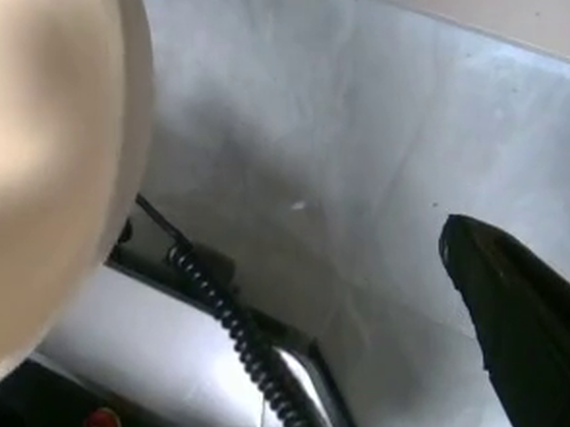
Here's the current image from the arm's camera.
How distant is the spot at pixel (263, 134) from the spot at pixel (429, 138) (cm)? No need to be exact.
16cm

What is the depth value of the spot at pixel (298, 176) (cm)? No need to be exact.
65cm

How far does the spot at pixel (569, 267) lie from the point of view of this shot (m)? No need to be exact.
0.63m

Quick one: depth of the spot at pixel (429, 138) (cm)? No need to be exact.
63cm

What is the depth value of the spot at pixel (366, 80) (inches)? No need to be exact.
25in

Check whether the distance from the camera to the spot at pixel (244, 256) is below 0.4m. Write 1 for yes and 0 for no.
0

